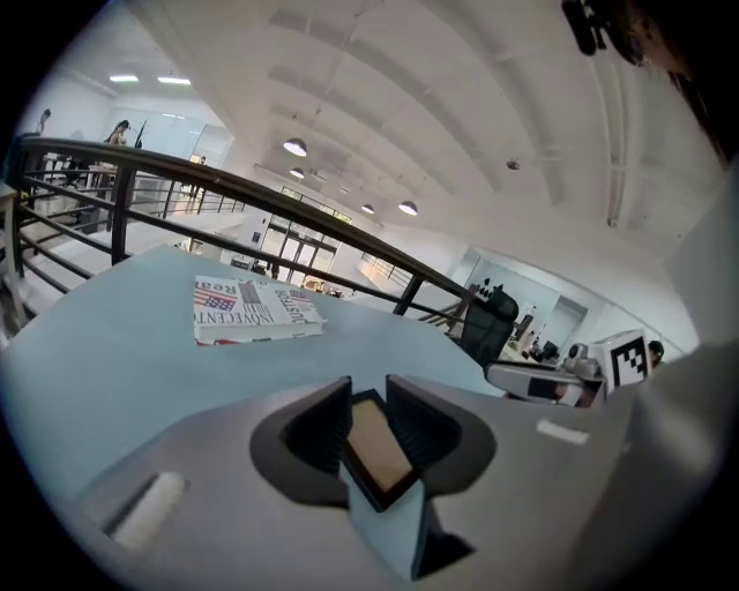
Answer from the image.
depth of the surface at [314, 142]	3.786 m
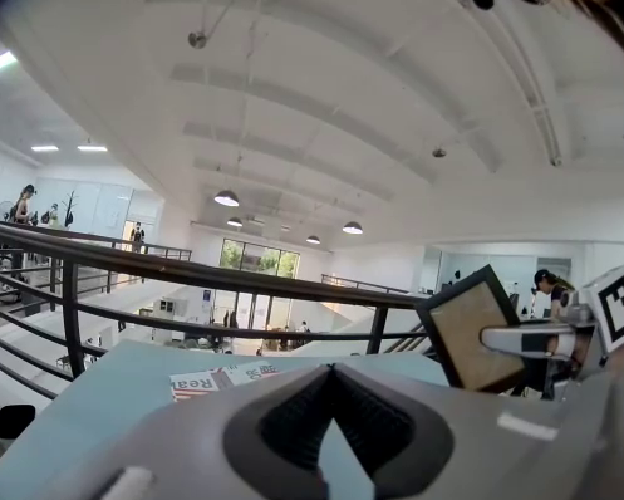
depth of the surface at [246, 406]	0.053 m
